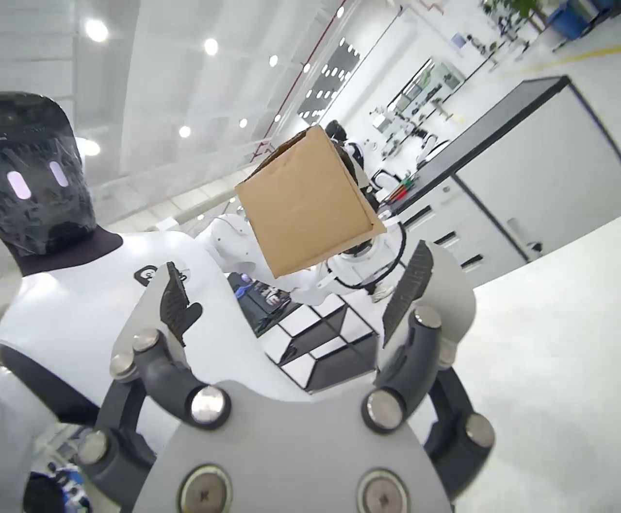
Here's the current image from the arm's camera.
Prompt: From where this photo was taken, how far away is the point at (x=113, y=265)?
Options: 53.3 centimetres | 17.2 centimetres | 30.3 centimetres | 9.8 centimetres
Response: 30.3 centimetres

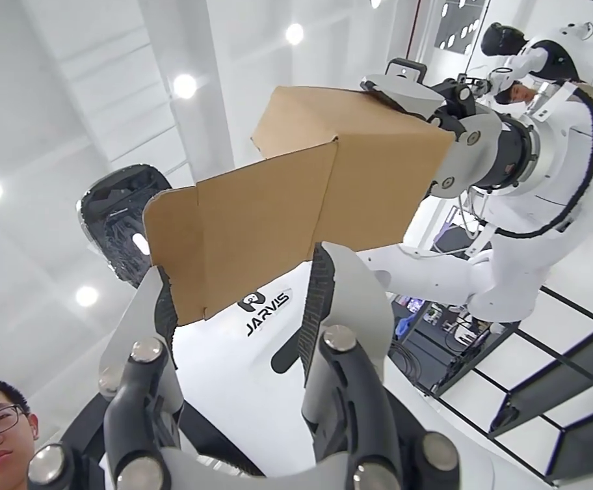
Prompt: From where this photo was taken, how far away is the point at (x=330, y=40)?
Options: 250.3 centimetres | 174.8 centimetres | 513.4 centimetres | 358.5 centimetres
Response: 513.4 centimetres

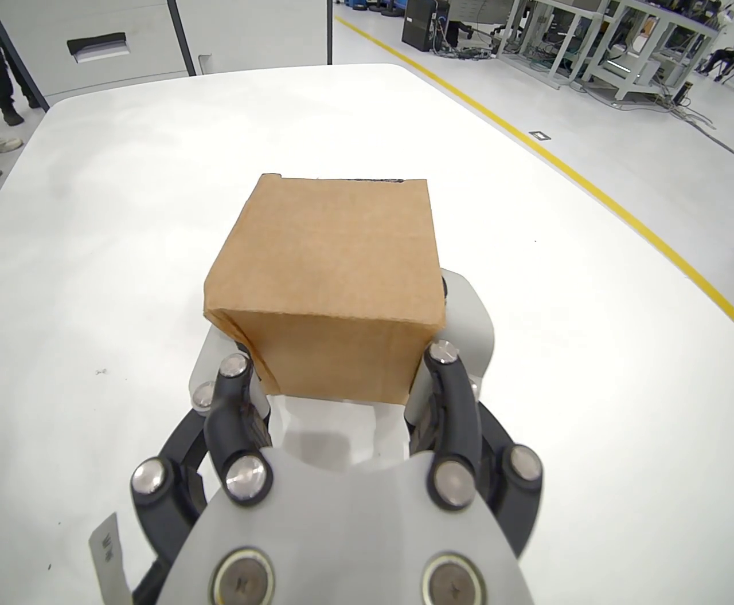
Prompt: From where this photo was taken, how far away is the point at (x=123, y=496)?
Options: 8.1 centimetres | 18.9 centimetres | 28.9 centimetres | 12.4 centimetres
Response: 12.4 centimetres

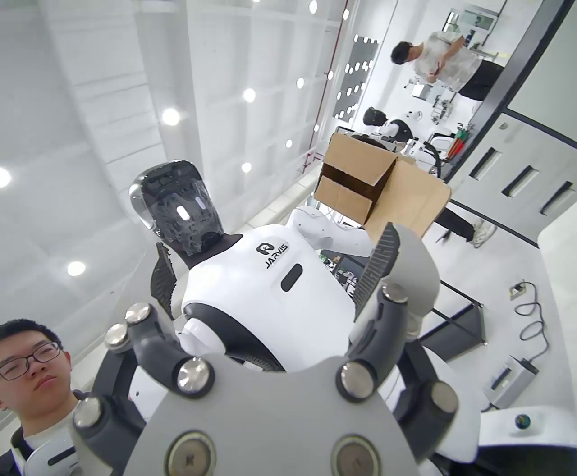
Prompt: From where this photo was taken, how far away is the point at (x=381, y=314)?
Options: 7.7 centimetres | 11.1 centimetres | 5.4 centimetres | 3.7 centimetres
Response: 7.7 centimetres

